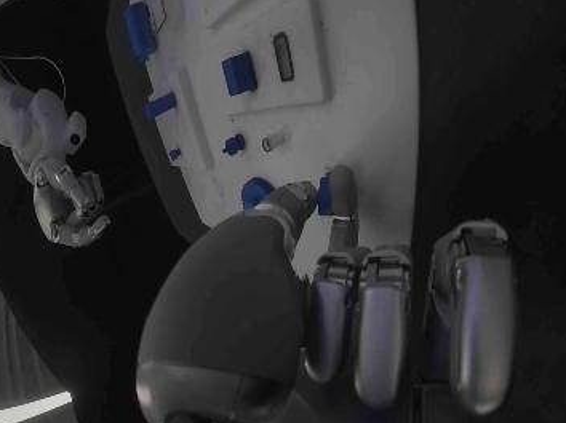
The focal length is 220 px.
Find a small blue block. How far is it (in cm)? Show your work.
Position in the image: (239, 72)
Endpoints: (235, 56), (243, 91)
Apparent size = √((243 - 235)² + (91 - 56)²) = 36 px
Actual size ≈ 2.1 cm
Depth = focal length · actual size / apparent size = 220 · 2.1 / 36 = 12.8 cm
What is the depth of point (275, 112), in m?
0.16
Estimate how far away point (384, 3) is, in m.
0.08
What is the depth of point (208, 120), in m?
0.23
